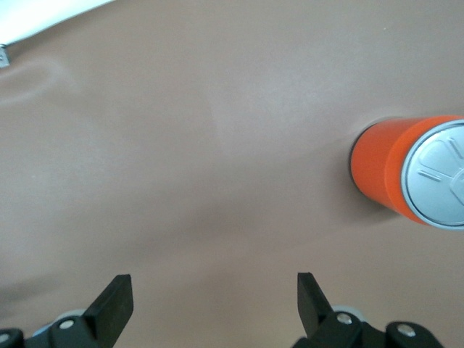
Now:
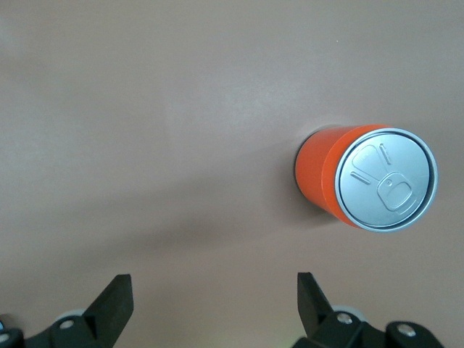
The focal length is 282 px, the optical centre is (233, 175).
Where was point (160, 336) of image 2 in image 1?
[229, 337]
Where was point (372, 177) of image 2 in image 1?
[443, 173]
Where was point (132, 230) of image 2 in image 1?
[194, 239]
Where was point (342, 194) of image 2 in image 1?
[410, 193]
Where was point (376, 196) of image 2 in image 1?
[449, 193]
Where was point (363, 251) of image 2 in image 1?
[432, 246]
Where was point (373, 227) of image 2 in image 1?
[447, 225]
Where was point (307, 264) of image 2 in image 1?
[371, 262]
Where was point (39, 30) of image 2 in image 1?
[95, 64]
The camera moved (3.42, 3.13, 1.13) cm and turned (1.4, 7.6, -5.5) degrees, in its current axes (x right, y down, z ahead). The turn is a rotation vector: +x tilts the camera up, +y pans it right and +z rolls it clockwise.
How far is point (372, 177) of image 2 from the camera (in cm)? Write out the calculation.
Match in image 1: (443, 173)
Lens distortion: small
Without the rotation = (443, 173) rotated by (-1.4, -7.6, 5.5) degrees = (389, 197)
Shift in y = 197 − 177 = 20 px
Pixels from centre = 197 − 175 = 22 px
Depth = (focal length × move down − pixels from centre × move ahead) ÷ shift = (282 × 3.13 − 22 × 1.13) ÷ 20 = (882.66 − 24.86) ÷ 20 = 857.8 ÷ 20 = 42.9 cm
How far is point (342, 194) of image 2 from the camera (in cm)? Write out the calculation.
Match in image 1: (410, 193)
Lens distortion: small
Without the rotation = (410, 193) rotated by (-1.4, -7.6, 5.5) degrees = (359, 213)
Shift in y = 213 − 194 = 19 px
Pixels from centre = 213 − 175 = 38 px
Depth = (focal length × move down − pixels from centre × move ahead) ÷ shift = (282 × 3.13 − 38 × 1.13) ÷ 19 = (882.66 − 42.94) ÷ 19 = 839.72 ÷ 19 = 44.2 cm
